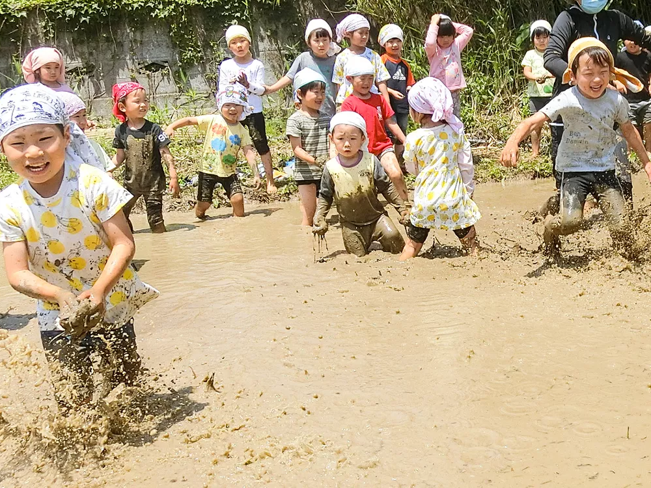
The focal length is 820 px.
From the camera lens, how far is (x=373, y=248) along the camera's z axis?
6700mm

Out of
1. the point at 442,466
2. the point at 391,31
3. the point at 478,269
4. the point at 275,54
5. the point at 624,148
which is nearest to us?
the point at 442,466

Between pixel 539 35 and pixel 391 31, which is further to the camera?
pixel 539 35

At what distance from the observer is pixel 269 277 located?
6.03 meters

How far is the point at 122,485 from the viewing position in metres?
3.19

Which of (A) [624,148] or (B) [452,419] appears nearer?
(B) [452,419]

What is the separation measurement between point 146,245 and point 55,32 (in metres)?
6.99

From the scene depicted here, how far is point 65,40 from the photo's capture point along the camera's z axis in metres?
13.2

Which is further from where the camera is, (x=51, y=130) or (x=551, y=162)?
(x=551, y=162)

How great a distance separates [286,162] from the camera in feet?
34.2

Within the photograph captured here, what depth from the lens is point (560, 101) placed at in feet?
18.0

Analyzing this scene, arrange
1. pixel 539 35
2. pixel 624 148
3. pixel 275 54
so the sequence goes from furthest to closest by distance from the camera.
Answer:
pixel 275 54 → pixel 539 35 → pixel 624 148

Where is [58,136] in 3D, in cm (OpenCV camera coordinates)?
(-104, -42, 330)

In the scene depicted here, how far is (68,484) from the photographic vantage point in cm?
324

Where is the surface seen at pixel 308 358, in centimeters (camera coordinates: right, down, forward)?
(-9, 60, 429)

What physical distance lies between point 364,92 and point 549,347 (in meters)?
3.76

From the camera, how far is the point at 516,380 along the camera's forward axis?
373 centimetres

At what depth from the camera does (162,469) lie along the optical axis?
3.28 metres

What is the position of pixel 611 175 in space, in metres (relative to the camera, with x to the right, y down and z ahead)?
(1.98, -0.48, 5.58)

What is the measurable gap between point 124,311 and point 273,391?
2.57 ft

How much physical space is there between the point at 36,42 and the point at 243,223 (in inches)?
268

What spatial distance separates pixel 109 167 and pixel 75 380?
3077 millimetres

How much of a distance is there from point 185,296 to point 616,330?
293 centimetres
